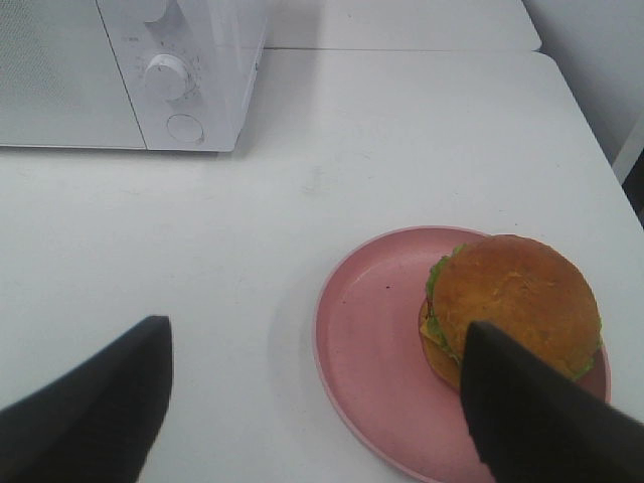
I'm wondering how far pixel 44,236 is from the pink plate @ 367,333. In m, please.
Roughly 0.315 meters.
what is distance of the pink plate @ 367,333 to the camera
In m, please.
Roughly 0.393 meters.
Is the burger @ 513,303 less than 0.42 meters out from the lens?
Yes.
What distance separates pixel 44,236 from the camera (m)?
Roughly 0.476 meters.
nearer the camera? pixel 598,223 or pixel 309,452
Pixel 309,452.
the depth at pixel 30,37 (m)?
Roughly 0.446 meters.
